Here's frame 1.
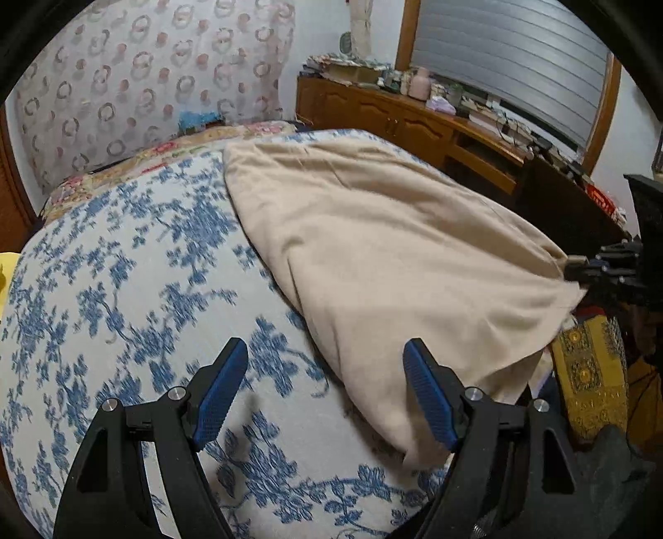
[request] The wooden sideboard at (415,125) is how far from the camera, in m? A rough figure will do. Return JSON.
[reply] {"result_m": 1.14}
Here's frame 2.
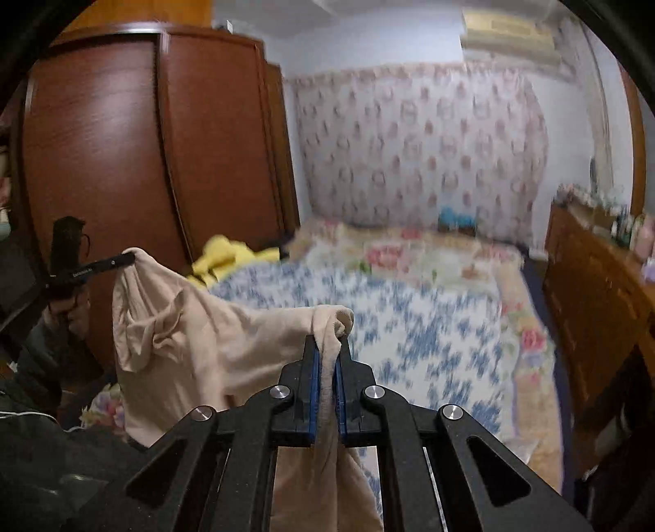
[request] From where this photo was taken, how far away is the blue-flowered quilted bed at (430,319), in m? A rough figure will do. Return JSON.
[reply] {"result_m": 0.37}
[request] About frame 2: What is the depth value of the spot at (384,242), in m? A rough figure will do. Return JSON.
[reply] {"result_m": 1.38}
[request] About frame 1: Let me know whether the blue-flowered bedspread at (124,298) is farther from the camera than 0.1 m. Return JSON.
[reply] {"result": true}
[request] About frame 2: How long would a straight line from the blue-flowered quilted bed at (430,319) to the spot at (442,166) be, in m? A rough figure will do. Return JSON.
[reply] {"result_m": 1.83}
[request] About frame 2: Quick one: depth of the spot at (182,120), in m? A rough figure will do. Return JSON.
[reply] {"result_m": 0.86}
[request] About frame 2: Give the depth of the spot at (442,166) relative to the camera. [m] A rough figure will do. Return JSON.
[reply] {"result_m": 1.73}
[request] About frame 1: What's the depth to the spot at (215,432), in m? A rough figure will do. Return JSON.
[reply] {"result_m": 0.07}
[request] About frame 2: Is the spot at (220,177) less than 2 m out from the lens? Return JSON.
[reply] {"result": true}
